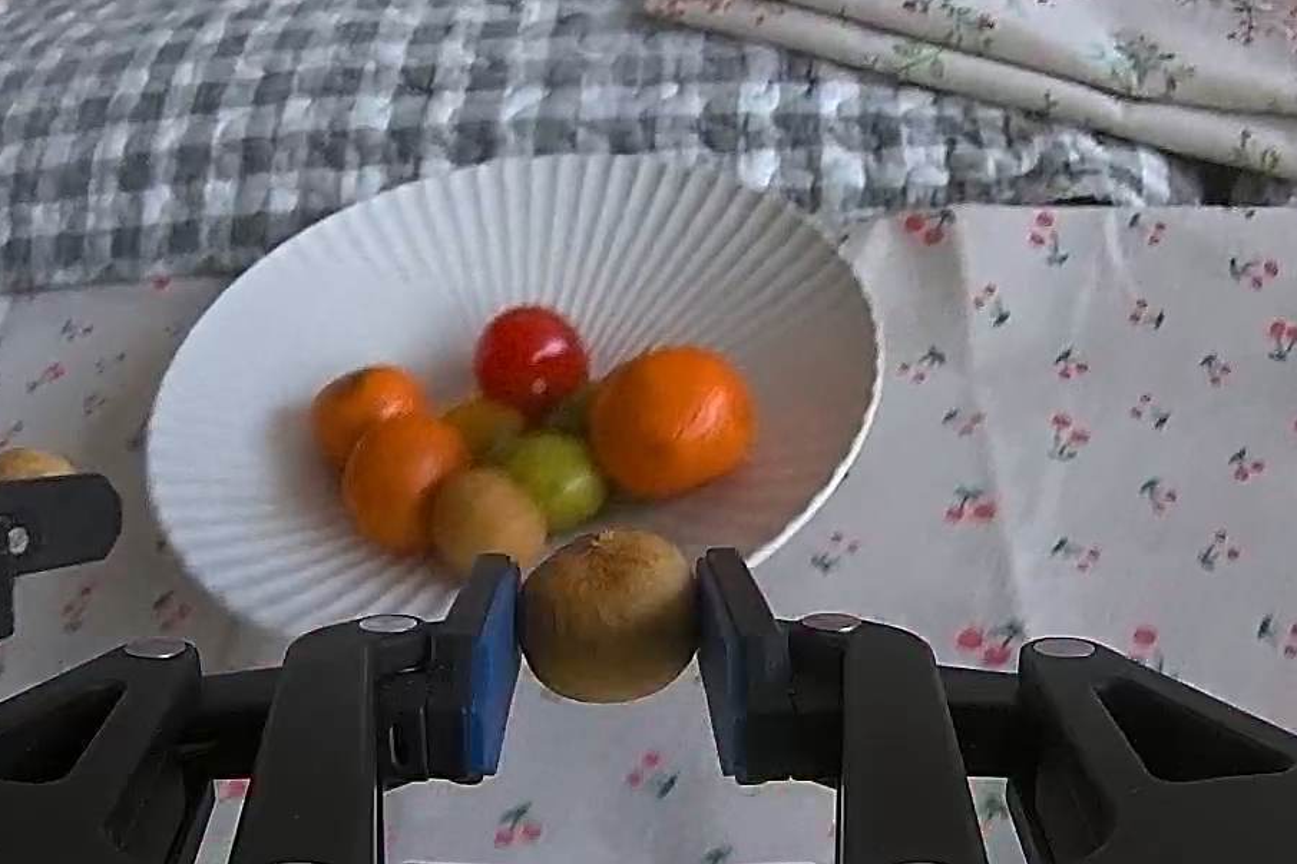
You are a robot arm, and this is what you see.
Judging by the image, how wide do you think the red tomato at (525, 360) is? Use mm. Around 32 mm
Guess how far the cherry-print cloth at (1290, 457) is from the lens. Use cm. Around 26.7 cm
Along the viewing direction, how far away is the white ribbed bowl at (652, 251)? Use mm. Around 359 mm
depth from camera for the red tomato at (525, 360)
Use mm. Around 311 mm
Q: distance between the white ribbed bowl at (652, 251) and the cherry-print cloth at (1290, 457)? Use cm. Around 21.6 cm
